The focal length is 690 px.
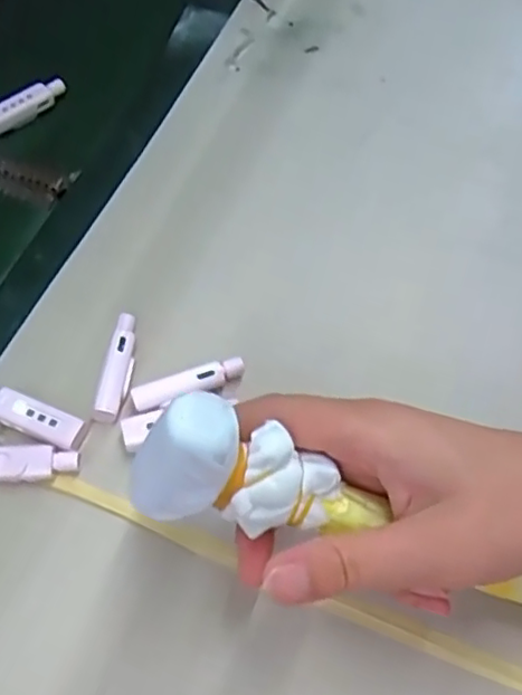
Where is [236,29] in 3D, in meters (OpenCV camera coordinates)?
(-0.017, -0.224, 0.478)

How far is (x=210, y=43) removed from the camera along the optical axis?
47.7 centimetres

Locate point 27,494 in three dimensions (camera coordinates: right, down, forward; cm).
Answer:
(-10.8, 6.8, 31.8)

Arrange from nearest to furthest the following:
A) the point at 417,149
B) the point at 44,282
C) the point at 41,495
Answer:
the point at 41,495
the point at 44,282
the point at 417,149

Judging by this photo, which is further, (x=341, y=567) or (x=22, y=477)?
(x=22, y=477)

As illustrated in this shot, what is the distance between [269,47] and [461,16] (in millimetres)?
141

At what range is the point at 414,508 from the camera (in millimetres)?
245

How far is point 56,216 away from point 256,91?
0.537ft

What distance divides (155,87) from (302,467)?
1.017 feet

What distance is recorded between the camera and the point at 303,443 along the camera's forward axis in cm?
25.9

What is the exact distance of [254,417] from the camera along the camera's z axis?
264 millimetres

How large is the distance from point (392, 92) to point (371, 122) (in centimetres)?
2.8

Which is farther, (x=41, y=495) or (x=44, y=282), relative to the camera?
(x=44, y=282)

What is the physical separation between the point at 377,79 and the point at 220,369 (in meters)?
0.252

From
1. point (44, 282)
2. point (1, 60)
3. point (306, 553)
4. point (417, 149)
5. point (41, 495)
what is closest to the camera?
point (306, 553)

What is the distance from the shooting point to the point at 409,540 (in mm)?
237

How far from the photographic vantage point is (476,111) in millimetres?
451

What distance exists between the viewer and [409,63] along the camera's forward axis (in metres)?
0.472

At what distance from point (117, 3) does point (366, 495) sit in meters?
0.446

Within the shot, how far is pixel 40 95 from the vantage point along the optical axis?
0.451m

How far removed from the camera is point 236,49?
1.551 ft

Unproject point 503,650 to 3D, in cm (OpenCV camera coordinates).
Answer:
(10.0, 12.5, 29.0)

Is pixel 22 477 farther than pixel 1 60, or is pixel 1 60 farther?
pixel 1 60
